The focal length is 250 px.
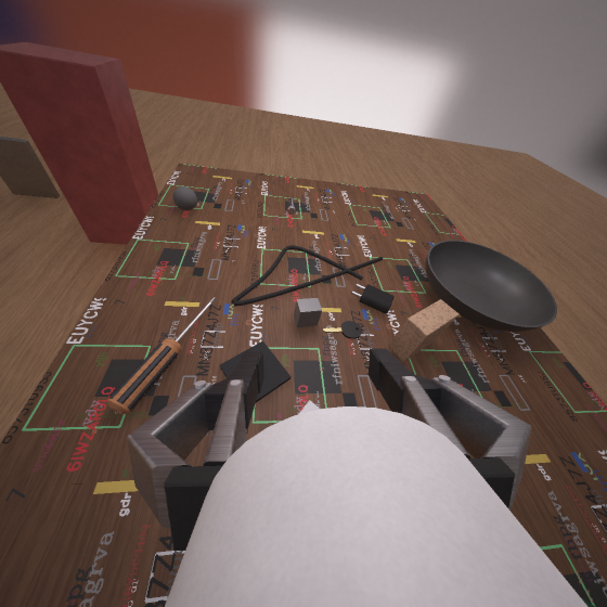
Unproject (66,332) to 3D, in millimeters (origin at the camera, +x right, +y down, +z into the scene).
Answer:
(-969, 117, 1038)

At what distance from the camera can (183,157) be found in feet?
7.539

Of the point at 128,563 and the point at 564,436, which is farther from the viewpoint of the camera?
the point at 564,436

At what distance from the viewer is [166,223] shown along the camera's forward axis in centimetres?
43.1

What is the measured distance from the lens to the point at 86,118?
0.995 m

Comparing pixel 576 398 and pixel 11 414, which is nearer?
pixel 576 398

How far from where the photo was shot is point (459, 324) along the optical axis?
0.376 m

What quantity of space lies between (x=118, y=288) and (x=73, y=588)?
0.274m

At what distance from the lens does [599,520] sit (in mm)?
234

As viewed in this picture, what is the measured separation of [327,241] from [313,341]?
8.88 inches

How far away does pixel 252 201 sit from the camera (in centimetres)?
52.5

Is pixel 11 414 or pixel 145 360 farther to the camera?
pixel 11 414

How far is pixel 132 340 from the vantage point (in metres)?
0.282

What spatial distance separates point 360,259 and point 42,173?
2077 mm

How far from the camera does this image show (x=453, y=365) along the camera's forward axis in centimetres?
32.5

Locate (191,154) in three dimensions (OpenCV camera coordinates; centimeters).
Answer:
(-104.7, -139.1, 236.9)

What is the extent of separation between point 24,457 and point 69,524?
0.224 ft

